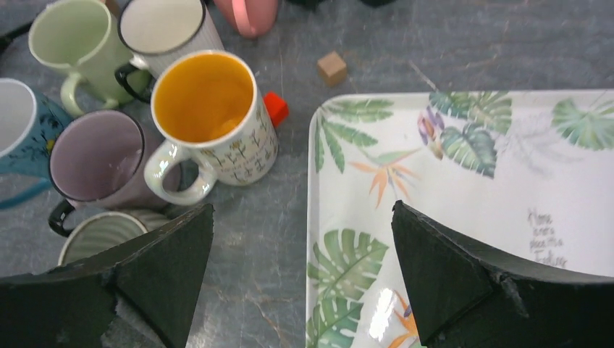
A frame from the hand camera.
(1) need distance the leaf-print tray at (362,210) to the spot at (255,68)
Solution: around 22.1 cm
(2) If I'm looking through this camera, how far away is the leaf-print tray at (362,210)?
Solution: around 32.7 cm
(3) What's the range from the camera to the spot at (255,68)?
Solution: around 39.4 cm
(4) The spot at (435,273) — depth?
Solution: around 10.0 cm
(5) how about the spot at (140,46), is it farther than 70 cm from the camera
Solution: no
